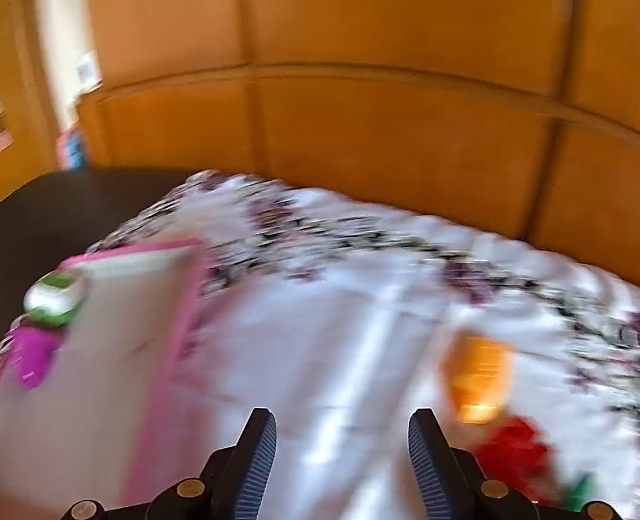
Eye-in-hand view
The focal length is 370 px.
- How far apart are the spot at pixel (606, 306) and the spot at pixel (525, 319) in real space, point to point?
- 10.6 cm
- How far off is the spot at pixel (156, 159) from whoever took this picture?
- 63.8 cm
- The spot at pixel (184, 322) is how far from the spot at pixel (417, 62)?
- 35.1 cm
